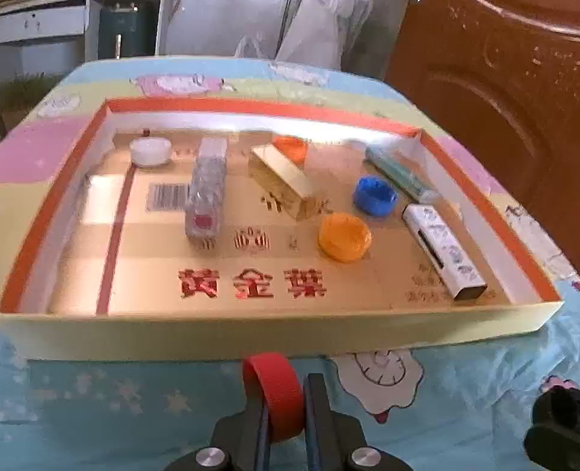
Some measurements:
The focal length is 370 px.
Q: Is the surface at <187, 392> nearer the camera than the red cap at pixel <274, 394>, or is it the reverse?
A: red cap at pixel <274, 394>
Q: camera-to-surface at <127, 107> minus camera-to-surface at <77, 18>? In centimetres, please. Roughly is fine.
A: -87
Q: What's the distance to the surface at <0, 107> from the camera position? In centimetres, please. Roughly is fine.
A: 130
